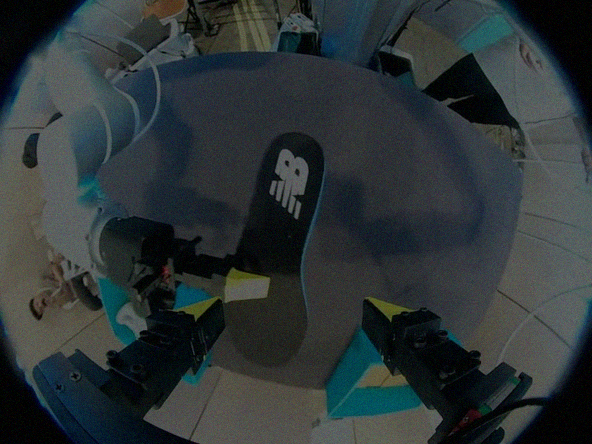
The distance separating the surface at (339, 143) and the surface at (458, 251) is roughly 0.440 m.
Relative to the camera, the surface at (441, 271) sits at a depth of 0.416 m.
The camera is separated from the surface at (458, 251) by 0.404 m.
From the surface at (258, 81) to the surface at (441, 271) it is 0.676 m.
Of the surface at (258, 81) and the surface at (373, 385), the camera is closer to the surface at (258, 81).
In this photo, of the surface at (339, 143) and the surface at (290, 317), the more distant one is the surface at (339, 143).
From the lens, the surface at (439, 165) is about 0.371 m away.
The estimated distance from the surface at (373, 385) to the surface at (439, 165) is 0.743 m.
